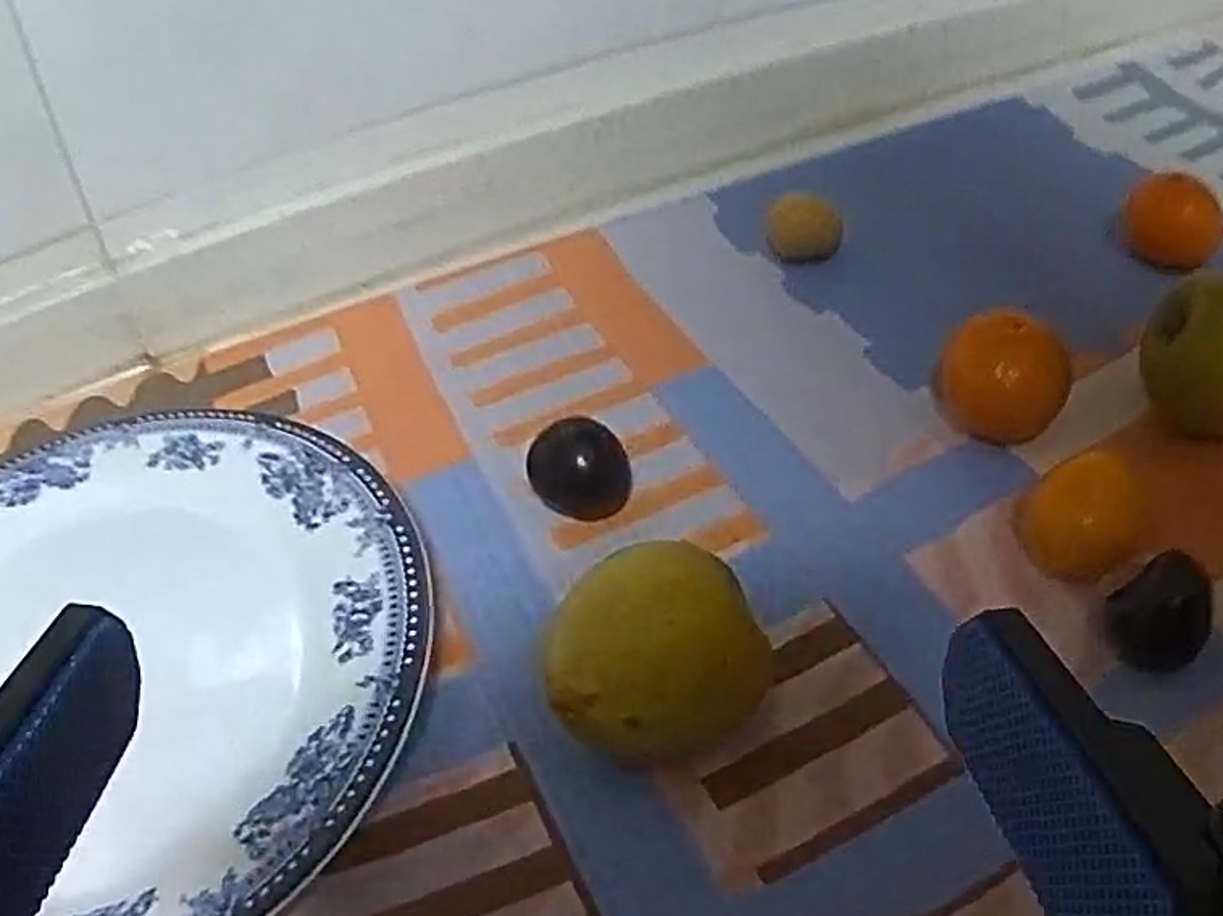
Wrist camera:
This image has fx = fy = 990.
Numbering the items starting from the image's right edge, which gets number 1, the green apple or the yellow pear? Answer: the green apple
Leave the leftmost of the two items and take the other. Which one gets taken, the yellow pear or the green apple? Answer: the green apple
